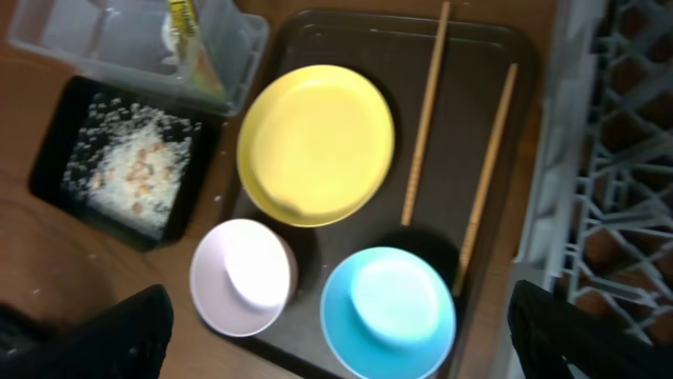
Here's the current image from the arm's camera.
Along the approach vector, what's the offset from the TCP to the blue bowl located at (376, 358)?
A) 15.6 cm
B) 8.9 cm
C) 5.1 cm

A)

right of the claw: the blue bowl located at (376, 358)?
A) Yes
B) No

A)

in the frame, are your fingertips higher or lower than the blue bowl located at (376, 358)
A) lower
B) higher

B)

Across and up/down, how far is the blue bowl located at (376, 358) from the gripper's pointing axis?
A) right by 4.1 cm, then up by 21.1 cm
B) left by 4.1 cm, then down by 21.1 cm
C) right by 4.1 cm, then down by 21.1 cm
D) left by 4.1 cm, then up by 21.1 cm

C)

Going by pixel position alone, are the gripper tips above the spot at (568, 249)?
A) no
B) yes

A)

